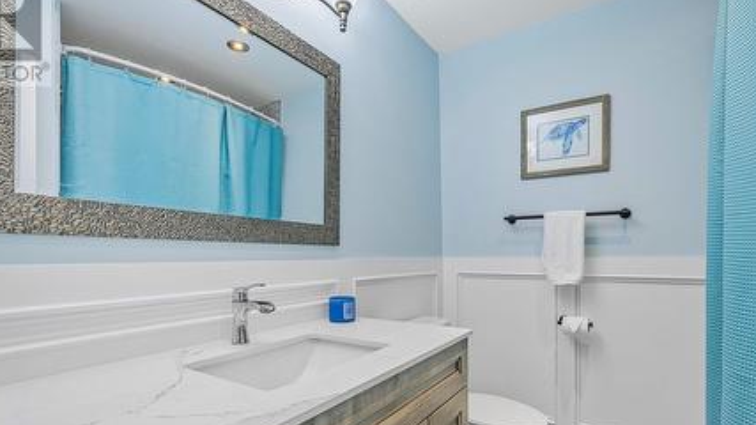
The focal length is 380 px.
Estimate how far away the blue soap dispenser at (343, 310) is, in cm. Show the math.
Endpoints: (327, 309), (356, 309)
Actual span: about 10.2 cm
Span in the image = 356 - 327 = 29 px
Depth = focal length * actual span / span in the image = 380 * 10.2 / 29 = 133.7 cm
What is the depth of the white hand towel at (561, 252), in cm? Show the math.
Endpoints: (564, 211), (562, 285)
Actual span: about 36.2 cm
Span in the image = sqrt((564 - 562)^2 + (285 - 211)^2) = 74 px
Depth = focal length * actual span / span in the image = 380 * 36.2 / 74 = 185.9 cm
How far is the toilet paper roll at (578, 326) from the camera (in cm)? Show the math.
Endpoints: (558, 324), (594, 324)
Actual span: about 16.9 cm
Span in the image = 594 - 558 = 36 px
Depth = focal length * actual span / span in the image = 380 * 16.9 / 36 = 178.4 cm
